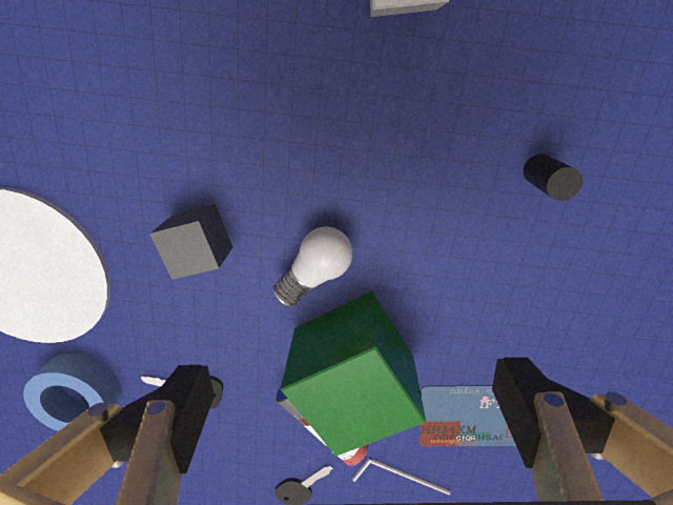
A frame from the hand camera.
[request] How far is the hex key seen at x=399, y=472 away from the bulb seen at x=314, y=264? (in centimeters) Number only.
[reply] 18.9
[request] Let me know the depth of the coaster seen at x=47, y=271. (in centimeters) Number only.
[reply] 24.1
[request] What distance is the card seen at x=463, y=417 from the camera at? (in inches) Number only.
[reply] 10.9
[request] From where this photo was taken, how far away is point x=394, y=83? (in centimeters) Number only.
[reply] 19.5
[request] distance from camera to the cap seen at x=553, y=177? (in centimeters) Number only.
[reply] 18.1
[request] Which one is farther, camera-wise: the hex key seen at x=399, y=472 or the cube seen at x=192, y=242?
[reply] hex key
